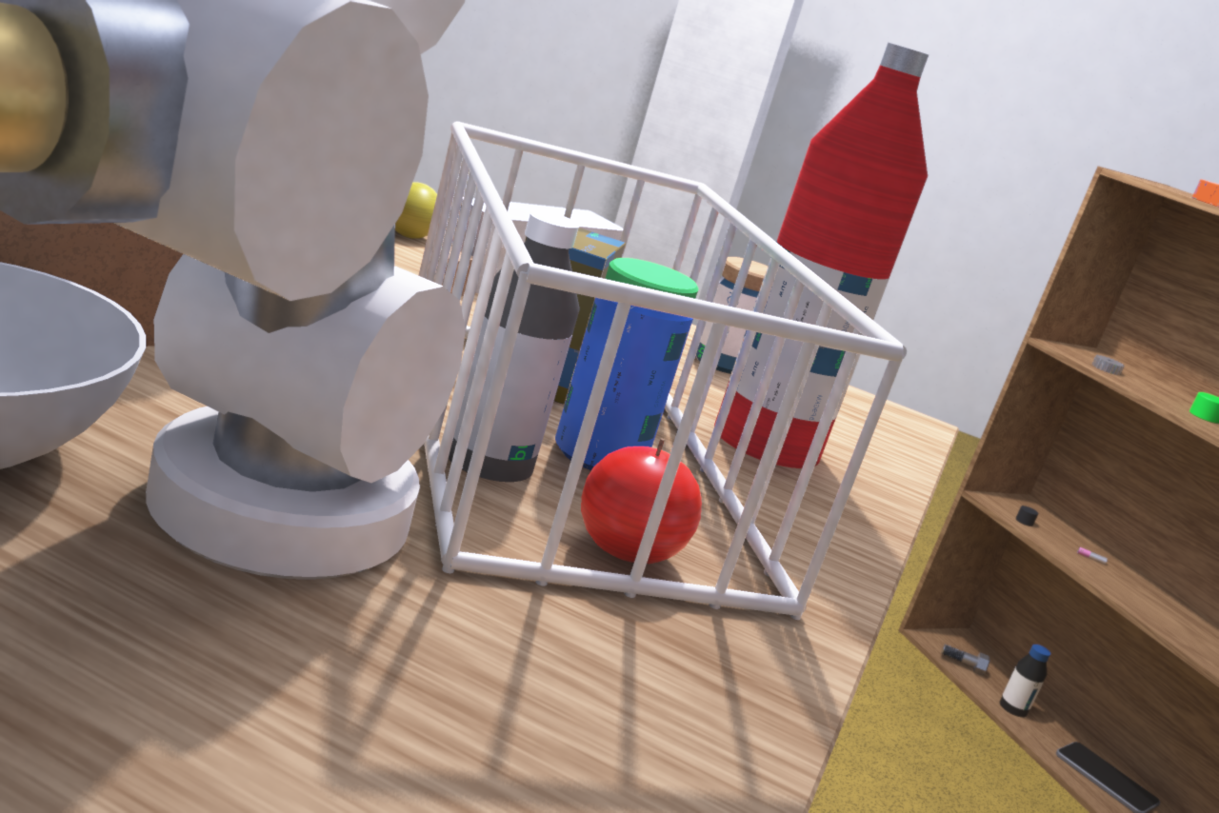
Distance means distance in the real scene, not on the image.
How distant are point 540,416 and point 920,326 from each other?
278.5 centimetres

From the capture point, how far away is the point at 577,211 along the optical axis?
46.24 inches

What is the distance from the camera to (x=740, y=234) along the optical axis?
3.423m

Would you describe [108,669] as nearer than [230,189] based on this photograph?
No

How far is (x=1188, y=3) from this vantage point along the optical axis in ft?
9.538

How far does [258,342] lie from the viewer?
0.521 m

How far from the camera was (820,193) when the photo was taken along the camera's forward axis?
816 mm

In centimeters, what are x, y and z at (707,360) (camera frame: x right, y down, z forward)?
(4.9, -2.3, 57.6)

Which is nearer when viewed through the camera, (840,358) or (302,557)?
(302,557)

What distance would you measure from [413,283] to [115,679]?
0.212 meters

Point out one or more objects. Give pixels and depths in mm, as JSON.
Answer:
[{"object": "jar", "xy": [632, 366], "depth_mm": 734}]

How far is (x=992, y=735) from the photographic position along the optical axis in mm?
1823

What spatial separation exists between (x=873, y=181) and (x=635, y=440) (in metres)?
0.247

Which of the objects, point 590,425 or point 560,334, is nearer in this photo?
point 590,425

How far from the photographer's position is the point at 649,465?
63.8 centimetres

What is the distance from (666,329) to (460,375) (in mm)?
146

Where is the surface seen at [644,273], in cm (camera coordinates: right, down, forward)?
(2.2, -8.5, 73.6)

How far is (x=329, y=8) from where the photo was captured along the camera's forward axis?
1.150 ft
